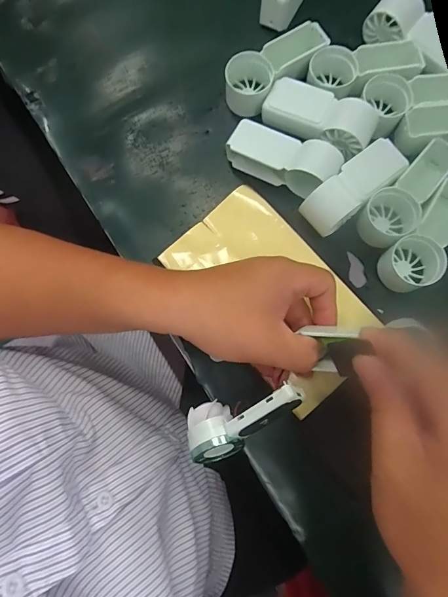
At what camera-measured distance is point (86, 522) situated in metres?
0.246

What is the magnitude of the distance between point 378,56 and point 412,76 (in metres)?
0.034

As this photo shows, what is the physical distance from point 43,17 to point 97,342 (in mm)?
325

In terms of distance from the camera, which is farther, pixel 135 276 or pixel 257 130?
pixel 257 130

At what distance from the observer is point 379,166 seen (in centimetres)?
30.0

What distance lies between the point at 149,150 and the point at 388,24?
231 mm

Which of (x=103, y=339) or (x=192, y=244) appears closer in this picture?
(x=192, y=244)

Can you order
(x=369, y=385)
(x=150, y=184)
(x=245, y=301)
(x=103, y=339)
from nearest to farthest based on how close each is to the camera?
(x=369, y=385) → (x=245, y=301) → (x=150, y=184) → (x=103, y=339)

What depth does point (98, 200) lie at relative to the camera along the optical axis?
1.081 ft

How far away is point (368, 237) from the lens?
1.014 feet

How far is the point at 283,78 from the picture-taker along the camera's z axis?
0.317 m

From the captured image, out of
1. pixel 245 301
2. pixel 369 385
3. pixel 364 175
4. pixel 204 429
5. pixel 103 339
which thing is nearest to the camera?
pixel 369 385

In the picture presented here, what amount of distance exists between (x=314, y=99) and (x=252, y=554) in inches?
19.03

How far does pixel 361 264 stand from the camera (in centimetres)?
31.2

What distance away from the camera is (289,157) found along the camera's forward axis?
301mm

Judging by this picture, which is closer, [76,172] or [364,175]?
[364,175]

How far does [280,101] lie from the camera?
31.4 centimetres

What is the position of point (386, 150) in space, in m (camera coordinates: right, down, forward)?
(0.130, -0.118, 0.302)

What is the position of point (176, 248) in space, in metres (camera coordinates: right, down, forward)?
(-0.040, -0.042, 0.316)

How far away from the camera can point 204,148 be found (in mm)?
337

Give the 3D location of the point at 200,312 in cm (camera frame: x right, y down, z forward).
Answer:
(-1.5, 0.9, 23.6)

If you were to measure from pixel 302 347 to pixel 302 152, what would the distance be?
16.2 cm

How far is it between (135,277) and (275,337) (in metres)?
0.098
